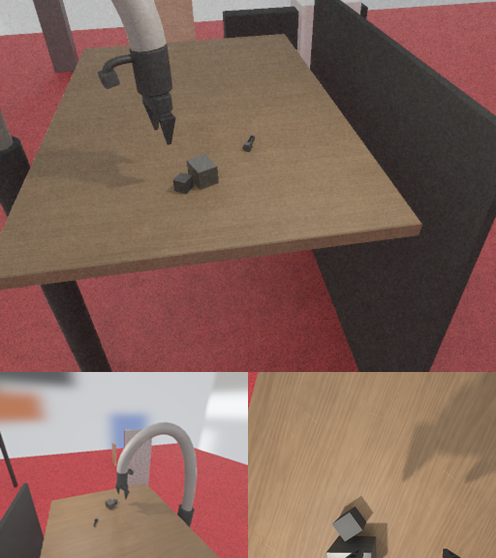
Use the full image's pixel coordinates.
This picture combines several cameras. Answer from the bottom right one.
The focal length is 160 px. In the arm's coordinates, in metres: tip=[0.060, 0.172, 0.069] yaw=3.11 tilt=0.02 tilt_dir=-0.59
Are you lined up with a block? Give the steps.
Block: at (348, 547)
Spot straight below the gripper: (400, 516)
Gap right in the picture ~ -0.061 m
Gap up in the picture ~ -0.031 m
Picture right, in the arm's axes = (cos(yaw), sin(yaw)) = (cos(3.11), sin(3.11)) = (-1.000, 0.032)
Picture up, in the arm's axes = (-sin(yaw), cos(yaw)) = (-0.032, -1.000)
Move = gap right * picture right + gap up * picture up = -0.061 * (-1.000, 0.032) + (-0.031) * (-0.032, -1.000) = (0.062, 0.029) m
Goal = tip + move = (0.060, 0.172) + (0.062, 0.029) = (0.122, 0.201) m
Length of the move = sqrt(0.062**2 + 0.029**2) = 0.068 m
Lined up (within 0.02 m)? 0.068 >= 0.02, so no
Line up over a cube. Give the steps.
Cube: at (350, 523)
Spot straight below the gripper: (400, 516)
Gap right in the picture ~ -0.060 m
Gap up in the picture ~ -0.003 m
Picture right, in the arm's axes = (cos(yaw), sin(yaw)) = (cos(3.11), sin(3.11)) = (-1.000, 0.032)
Picture up, in the arm's axes = (-sin(yaw), cos(yaw)) = (-0.032, -1.000)
Move = gap right * picture right + gap up * picture up = -0.060 * (-1.000, 0.032) + (-0.003) * (-0.032, -1.000) = (0.060, 0.001) m
Goal = tip + move = (0.060, 0.172) + (0.060, 0.001) = (0.120, 0.173) m
Length of the move = sqrt(0.060**2 + 0.001**2) = 0.060 m
Already lined up (within 0.02 m)? 0.060 >= 0.02, so no
